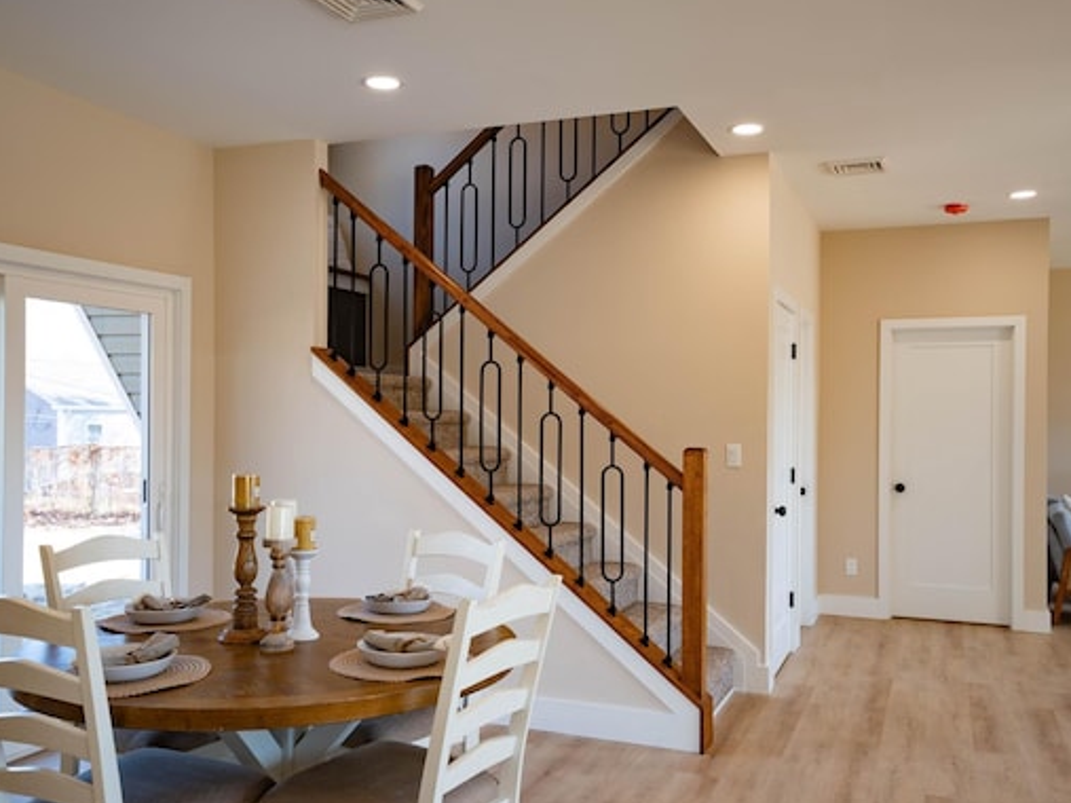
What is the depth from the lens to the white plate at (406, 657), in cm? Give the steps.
Edges: (357, 650), (445, 657)
Physical span across the line of sight ≈ 20.1 cm
Span in the image = sqrt((445 - 357)^2 + (657 - 650)^2) = 88 px
Focal length ≈ 950 px
Depth = focal length * physical span / span in the image = 950 * 20.1 / 88 = 217.0 cm
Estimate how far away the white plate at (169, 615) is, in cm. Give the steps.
Edges: (126, 617), (201, 614)
Physical span across the line of sight ≈ 20.5 cm
Span in the image = sqrt((201 - 126)^2 + (617 - 614)^2) = 75 px
Depth = focal length * physical span / span in the image = 950 * 20.5 / 75 = 259.7 cm
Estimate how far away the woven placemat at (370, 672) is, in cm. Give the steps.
Edges: (330, 660), (440, 676)
Physical span across the line of sight ≈ 25.3 cm
Span in the image = sqrt((440 - 330)^2 + (676 - 660)^2) = 111 px
Depth = focal length * physical span / span in the image = 950 * 25.3 / 111 = 216.5 cm
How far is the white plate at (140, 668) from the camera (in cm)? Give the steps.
Edges: (103, 671), (174, 662)
Physical span across the line of sight ≈ 15.3 cm
Span in the image = sqrt((174 - 103)^2 + (671 - 662)^2) = 72 px
Depth = focal length * physical span / span in the image = 950 * 15.3 / 72 = 201.9 cm
